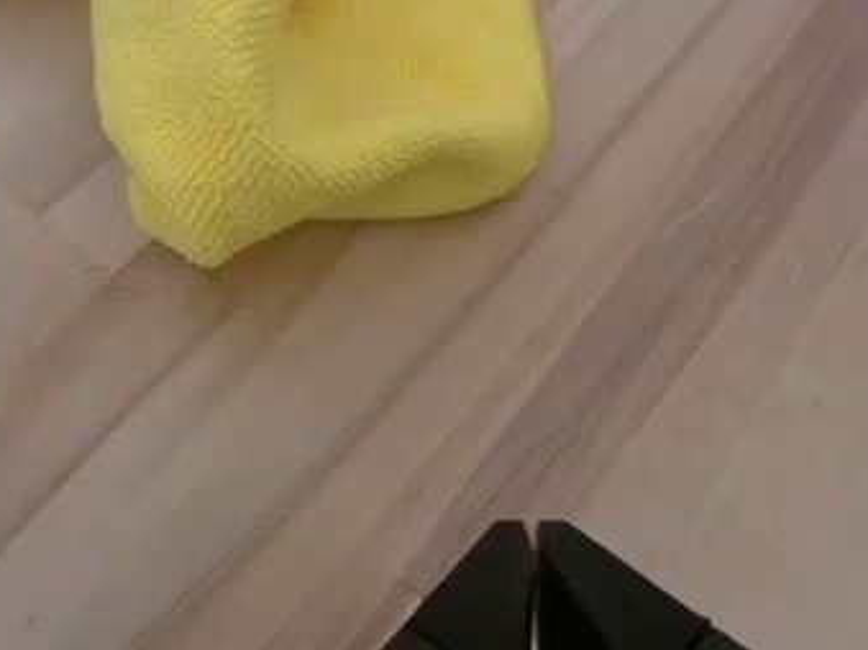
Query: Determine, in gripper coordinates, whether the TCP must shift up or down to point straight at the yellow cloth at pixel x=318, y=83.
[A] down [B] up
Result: [B] up
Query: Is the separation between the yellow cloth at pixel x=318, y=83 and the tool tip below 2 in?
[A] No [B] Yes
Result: [A] No
